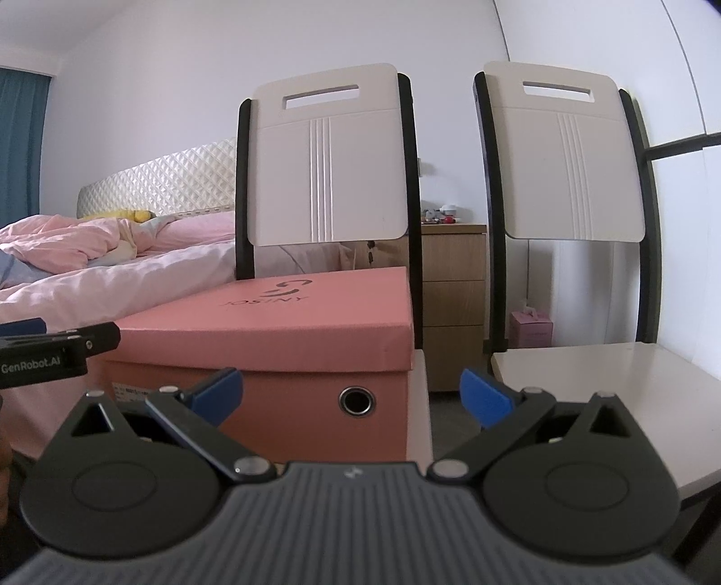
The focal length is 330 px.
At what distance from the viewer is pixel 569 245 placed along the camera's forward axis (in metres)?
0.88

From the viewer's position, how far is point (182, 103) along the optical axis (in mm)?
1479

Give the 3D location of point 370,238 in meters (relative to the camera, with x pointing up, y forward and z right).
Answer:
(0.089, 0.553, 0.032)

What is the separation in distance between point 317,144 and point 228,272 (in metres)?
0.28

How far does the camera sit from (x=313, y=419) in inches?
9.49

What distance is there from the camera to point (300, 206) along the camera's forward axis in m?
0.57

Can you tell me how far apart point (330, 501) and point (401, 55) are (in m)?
1.63

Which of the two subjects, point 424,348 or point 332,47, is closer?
point 424,348

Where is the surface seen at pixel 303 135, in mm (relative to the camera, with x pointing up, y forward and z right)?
(283, 560, -86)

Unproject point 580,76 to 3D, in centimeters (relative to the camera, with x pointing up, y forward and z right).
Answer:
(40.7, 42.5, 43.4)

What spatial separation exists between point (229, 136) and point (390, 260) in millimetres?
1078

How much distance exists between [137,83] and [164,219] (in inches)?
50.78

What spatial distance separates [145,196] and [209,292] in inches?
56.61

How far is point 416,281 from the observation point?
1.742 ft

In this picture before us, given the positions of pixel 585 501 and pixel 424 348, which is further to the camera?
pixel 424 348

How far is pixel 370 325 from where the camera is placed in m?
0.22

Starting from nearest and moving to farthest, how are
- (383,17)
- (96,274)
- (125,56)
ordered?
(96,274) < (383,17) < (125,56)

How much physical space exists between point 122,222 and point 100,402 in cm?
116.4

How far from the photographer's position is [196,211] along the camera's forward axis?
143.0 cm

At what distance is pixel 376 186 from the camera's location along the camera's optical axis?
21.23 inches

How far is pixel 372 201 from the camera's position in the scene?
0.54 m

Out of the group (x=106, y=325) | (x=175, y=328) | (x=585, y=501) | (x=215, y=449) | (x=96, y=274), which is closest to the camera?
(x=585, y=501)

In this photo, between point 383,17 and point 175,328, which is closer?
point 175,328
